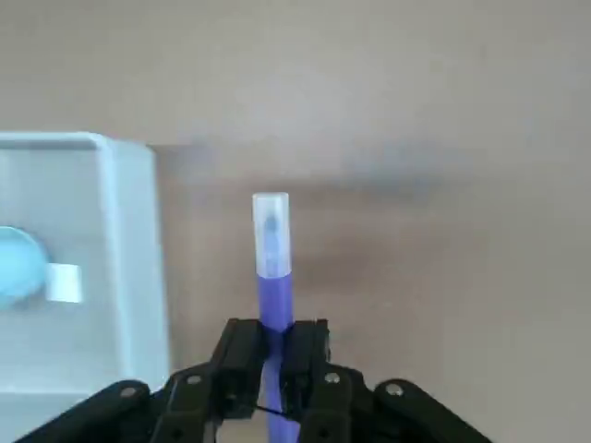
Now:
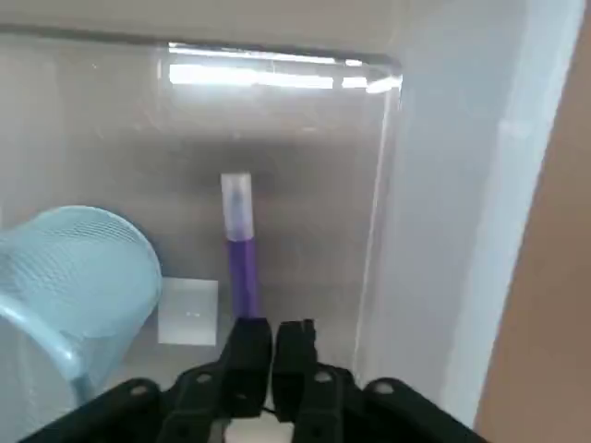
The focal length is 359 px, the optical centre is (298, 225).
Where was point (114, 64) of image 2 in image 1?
[14, 157]
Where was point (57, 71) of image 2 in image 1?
out of view
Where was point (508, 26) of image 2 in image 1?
[204, 124]
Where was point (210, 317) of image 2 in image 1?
[75, 285]
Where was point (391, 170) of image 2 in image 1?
[157, 202]
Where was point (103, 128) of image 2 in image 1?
[12, 187]
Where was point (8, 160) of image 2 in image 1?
out of view
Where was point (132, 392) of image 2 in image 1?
on the gripper
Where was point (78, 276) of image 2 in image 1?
out of view
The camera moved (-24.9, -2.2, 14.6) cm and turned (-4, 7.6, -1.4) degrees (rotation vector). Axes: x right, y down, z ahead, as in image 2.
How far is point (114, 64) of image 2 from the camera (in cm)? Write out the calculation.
Same point in image 1: (14, 157)
Lens distortion: small
With the camera's turn undone = (14, 157) rotated by (4, -7.6, 1.4) degrees = (-77, 111)
Disparity in x = -77 - 114 = -191 px
Pixels from centre = -77 - 298 = -375 px
Depth = (focal length * move right - pixels from centre * move ahead) / disparity = (359 * (-24.9) - (-375) * 14.6) / (-191) = (-8939.1 - (-5475)) / (-191) = -3464.1 / (-191) = 18.1 cm
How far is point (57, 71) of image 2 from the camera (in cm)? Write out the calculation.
Same point in image 1: out of view, so can't triangulate
Estimated depth ≈ 17.6 cm
